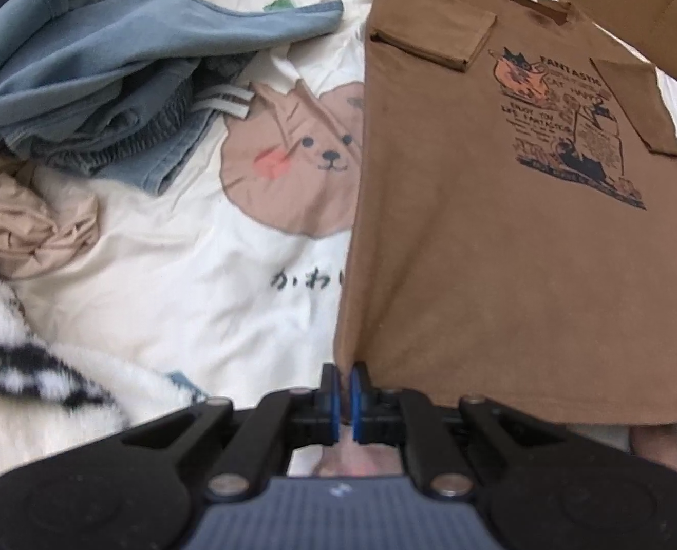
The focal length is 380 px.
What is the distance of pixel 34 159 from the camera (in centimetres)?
31.0

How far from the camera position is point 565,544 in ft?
0.133

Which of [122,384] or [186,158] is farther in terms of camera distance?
[186,158]

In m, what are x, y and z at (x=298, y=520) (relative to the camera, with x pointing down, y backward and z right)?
(0.042, -0.054, -0.007)

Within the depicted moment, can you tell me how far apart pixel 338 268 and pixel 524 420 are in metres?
0.269

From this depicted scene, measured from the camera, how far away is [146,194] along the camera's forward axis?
0.339m

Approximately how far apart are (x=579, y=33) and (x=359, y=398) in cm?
64.4

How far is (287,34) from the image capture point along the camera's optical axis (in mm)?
368

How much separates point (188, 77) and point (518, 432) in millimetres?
426

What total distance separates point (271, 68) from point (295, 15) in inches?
3.55

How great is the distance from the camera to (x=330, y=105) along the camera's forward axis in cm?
39.2

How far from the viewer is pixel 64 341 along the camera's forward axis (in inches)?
11.51

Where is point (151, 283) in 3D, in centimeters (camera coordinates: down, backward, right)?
(0.8, -31.8, -17.5)

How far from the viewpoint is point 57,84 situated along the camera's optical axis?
22.6 cm

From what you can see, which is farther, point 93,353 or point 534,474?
point 93,353

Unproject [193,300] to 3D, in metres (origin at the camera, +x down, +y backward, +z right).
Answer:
(0.023, -0.315, -0.130)

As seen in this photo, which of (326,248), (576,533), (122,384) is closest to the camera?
(576,533)

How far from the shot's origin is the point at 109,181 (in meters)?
0.338

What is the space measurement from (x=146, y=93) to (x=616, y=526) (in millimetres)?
414

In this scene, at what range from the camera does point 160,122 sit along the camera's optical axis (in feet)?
1.126

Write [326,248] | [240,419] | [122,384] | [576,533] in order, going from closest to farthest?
[576,533] < [240,419] < [122,384] < [326,248]

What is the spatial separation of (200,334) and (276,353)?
0.226 ft

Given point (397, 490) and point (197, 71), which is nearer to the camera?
point (397, 490)
